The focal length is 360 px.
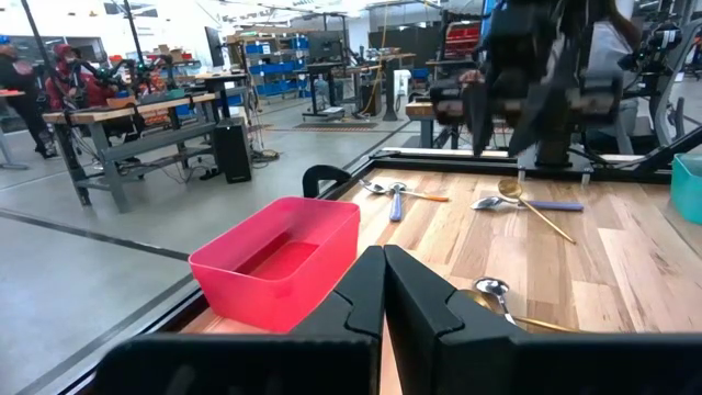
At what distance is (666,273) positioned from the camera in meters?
0.377

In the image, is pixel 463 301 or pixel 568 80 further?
pixel 568 80

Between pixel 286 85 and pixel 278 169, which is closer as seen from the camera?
pixel 278 169

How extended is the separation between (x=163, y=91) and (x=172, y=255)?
1686 mm

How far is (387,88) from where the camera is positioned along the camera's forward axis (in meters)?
5.025

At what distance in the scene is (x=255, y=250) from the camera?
17.72 inches

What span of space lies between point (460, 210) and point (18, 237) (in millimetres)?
3508

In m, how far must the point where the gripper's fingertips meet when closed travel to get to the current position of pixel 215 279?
0.273

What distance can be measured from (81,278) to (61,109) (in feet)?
5.500

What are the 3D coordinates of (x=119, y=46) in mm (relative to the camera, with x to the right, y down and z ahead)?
(-2689, -1768, 4033)

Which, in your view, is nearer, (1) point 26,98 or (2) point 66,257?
(2) point 66,257

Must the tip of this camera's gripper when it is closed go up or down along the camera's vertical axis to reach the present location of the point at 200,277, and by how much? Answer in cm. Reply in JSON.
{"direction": "down", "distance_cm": 5.5}

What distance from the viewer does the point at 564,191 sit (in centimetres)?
59.9

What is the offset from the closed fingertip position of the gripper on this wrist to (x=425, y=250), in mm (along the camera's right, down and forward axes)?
(82, 45, 349)

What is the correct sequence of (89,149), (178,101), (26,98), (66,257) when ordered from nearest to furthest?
(66,257) → (178,101) → (89,149) → (26,98)

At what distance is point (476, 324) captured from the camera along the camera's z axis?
6.0 cm

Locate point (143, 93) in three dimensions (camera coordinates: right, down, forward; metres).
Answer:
(-1.834, -0.933, 3.074)

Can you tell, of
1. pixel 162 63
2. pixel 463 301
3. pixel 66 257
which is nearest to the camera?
pixel 463 301

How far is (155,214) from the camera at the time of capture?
2943 millimetres

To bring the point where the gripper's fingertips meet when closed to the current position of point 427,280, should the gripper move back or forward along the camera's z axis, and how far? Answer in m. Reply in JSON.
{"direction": "back", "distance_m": 0.031}

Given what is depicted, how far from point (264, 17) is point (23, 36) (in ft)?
8.547

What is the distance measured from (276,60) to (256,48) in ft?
1.132

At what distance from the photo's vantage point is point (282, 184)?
131.72 inches

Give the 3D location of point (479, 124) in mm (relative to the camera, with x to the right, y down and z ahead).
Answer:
(123, -74, 345)

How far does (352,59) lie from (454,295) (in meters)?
5.423

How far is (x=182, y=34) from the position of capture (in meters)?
4.394

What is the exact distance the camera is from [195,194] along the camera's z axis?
328.8cm
